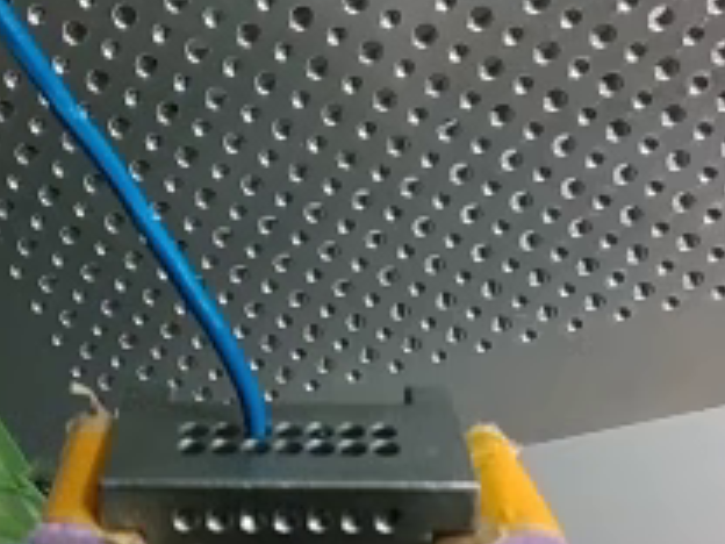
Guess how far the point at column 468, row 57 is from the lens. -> 0.391 metres
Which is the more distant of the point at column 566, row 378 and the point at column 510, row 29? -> The point at column 566, row 378
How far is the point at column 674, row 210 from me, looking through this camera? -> 0.434 metres
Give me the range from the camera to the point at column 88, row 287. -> 0.445 metres
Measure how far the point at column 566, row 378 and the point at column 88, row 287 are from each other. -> 0.219 metres
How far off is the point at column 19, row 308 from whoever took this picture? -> 0.450 metres
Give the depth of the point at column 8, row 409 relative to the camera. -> 0.486 metres
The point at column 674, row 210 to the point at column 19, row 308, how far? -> 0.278 metres
